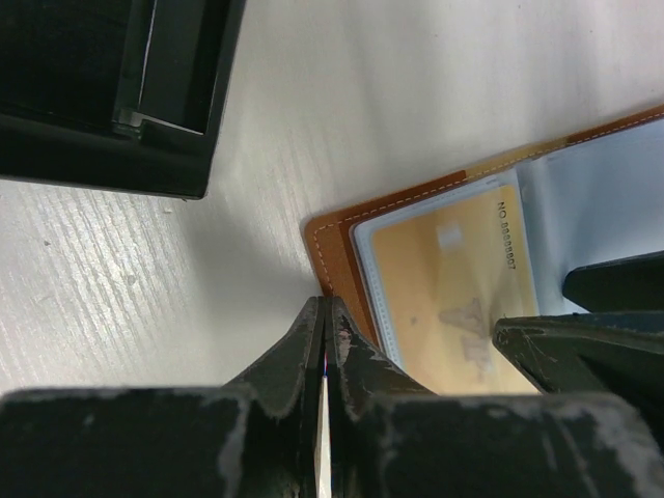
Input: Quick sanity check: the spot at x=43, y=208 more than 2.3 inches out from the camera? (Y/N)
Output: Y
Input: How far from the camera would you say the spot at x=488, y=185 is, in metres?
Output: 0.150 metres
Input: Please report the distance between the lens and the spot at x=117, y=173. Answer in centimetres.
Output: 8.6 centimetres
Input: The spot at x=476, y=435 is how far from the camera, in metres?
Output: 0.032 metres
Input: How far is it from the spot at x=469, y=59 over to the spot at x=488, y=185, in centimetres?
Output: 4.2 centimetres
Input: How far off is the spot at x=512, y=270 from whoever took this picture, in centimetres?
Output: 15.7 centimetres
